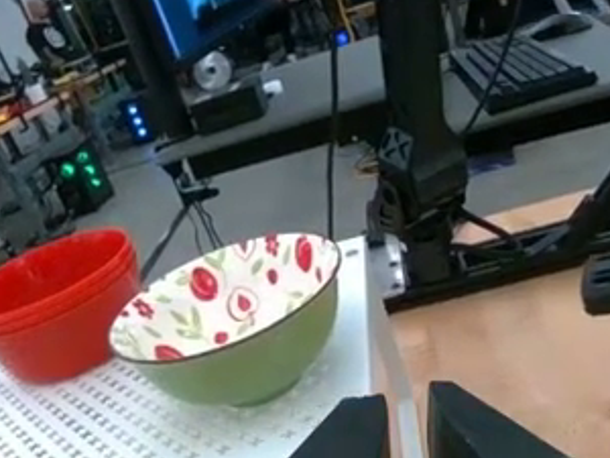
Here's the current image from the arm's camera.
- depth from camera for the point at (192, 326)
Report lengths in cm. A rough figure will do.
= 37
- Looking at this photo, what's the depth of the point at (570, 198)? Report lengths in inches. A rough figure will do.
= 31
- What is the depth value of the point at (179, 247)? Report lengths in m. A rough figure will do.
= 3.73
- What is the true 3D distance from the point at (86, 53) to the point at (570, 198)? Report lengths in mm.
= 5142
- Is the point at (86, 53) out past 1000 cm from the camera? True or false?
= false
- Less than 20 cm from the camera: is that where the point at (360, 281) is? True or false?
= false
